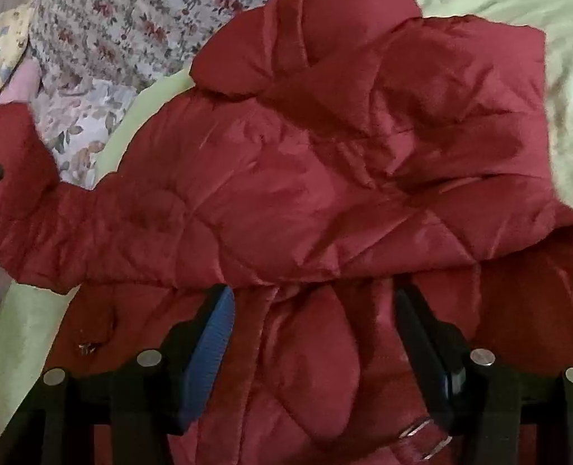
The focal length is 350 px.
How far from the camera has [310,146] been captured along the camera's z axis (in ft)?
0.759

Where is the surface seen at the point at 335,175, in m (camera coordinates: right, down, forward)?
(0.032, -0.037, 0.221)

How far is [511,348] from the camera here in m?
0.117

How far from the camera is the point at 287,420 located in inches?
6.38

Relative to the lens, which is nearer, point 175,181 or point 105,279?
point 175,181

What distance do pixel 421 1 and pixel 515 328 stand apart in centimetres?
34.9

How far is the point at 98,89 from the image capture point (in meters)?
0.588

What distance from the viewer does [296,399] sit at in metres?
0.166

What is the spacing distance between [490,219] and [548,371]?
77 mm

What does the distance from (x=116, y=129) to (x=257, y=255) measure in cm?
49.5

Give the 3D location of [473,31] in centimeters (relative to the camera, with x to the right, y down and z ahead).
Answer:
(11.7, -12.5, 16.5)

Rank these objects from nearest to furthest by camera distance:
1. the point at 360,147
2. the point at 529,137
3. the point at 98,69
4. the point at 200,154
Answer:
the point at 529,137 < the point at 360,147 < the point at 200,154 < the point at 98,69

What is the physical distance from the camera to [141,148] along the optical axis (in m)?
0.384

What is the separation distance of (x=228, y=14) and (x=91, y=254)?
0.365 metres

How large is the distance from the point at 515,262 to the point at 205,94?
0.354m

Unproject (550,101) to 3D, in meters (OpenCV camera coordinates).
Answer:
(0.195, -0.093, 0.185)

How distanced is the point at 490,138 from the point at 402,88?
2.36 inches

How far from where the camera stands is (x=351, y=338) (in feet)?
0.566

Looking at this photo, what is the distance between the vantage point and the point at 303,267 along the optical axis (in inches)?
7.28

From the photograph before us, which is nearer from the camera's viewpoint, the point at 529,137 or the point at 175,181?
the point at 529,137

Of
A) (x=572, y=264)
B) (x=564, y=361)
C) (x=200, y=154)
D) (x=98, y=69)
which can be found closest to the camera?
(x=564, y=361)

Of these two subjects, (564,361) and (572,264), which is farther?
(572,264)

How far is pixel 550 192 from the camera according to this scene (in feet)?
0.450
